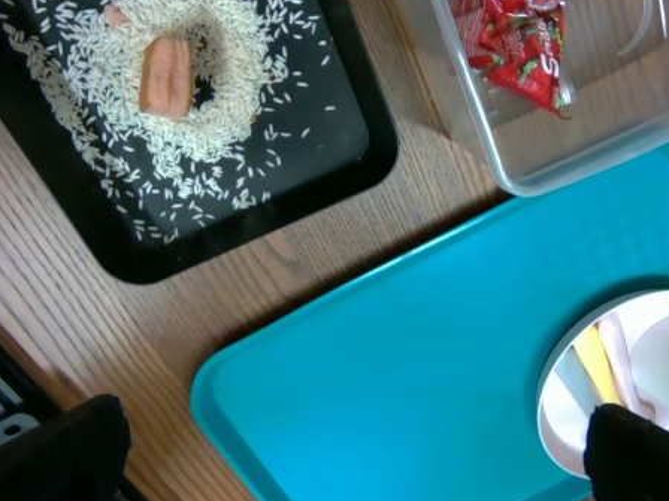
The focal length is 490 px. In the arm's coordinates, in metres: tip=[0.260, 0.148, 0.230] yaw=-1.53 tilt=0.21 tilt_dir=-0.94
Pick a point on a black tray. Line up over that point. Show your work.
Black tray: at (324, 173)
Where the gripper would land: (295, 182)
Gap right in the image ≈ 0.019 m
Gap up in the image ≈ 0.005 m
Image right, in the arm's axes = (cos(yaw), sin(yaw)) = (cos(-1.53), sin(-1.53)) = (0.041, -0.999)
Image up, in the arm's axes = (-sin(yaw), cos(yaw)) = (0.999, 0.041)
Move = gap right × image right + gap up × image up = 0.019 × (0.041, -0.999) + 0.005 × (0.999, 0.041) = (0.006, -0.019) m
New position = tip + move = (0.260, 0.148) + (0.006, -0.019) = (0.266, 0.129) m
Distance to move = √(0.006² + (-0.019)²) = 0.01992 m
Lined up before the move (within 0.02 m)? 0.01992 < 0.02, so yes
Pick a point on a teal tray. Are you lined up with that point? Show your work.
Teal tray: at (365, 406)
Where the gripper would land: (295, 182)
Gap right in the image ≈ 0.049 m
Gap up in the image ≈ -0.181 m
Image right, in the arm's axes = (cos(yaw), sin(yaw)) = (cos(-1.53), sin(-1.53)) = (0.041, -0.999)
Image up, in the arm's axes = (-sin(yaw), cos(yaw)) = (0.999, 0.041)
Move = gap right × image right + gap up × image up = 0.049 × (0.041, -0.999) + (-0.181) × (0.999, 0.041) = (-0.179, -0.056) m
New position = tip + move = (0.260, 0.148) + (-0.179, -0.056) = (0.081, 0.092) m
Distance to move = √((-0.179)² + (-0.056)²) = 0.188 m
Lined up (within 0.02 m)? 0.188 ≥ 0.02, so no
